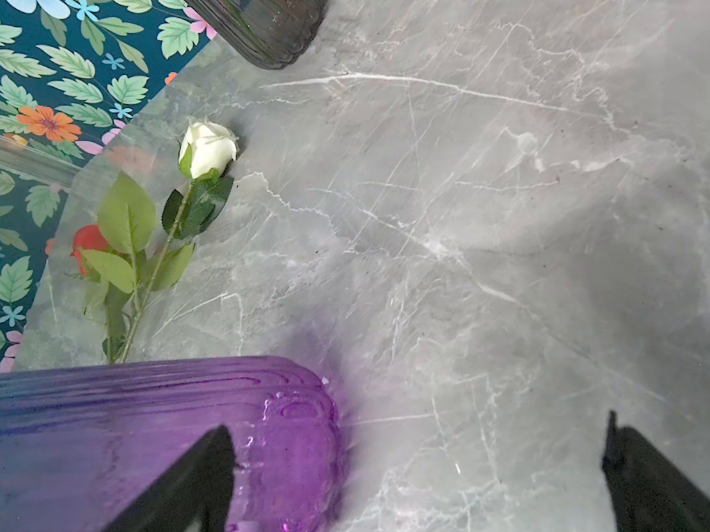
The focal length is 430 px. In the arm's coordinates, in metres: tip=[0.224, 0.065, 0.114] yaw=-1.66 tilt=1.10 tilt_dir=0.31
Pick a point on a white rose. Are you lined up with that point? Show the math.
White rose: at (208, 148)
Going straight down, the gripper lands at: (578, 450)
Error right in the picture ~ -0.287 m
Error up in the picture ~ 0.236 m
Picture right, in the arm's axes = (cos(yaw), sin(yaw)) = (cos(-1.66), sin(-1.66)) = (-0.089, -0.996)
Picture up, in the arm's axes = (-sin(yaw), cos(yaw)) = (0.996, -0.089)
Move = error right * picture right + error up * picture up = -0.287 * (-0.089, -0.996) + 0.236 * (0.996, -0.089) = (0.261, 0.265) m
Target = tip + move = (0.224, 0.065) + (0.261, 0.265) = (0.485, 0.330) m
Distance to move = sqrt(0.261**2 + 0.265**2) = 0.372 m
Lined up (within 0.02 m)? 0.372 >= 0.02, so no
